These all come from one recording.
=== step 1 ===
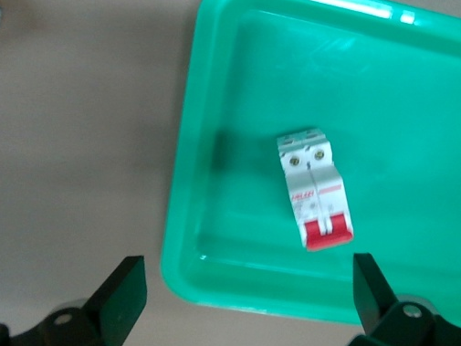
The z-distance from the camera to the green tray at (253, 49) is 10 inches.
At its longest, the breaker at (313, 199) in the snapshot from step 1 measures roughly 3 inches.
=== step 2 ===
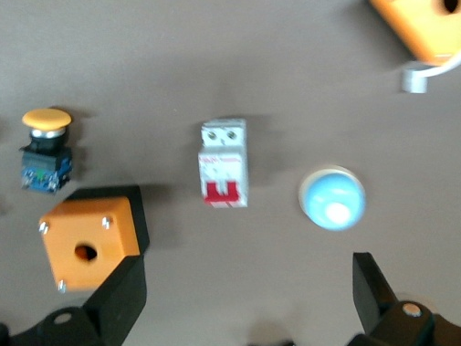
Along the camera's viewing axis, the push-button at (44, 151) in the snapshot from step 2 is 13 inches out.
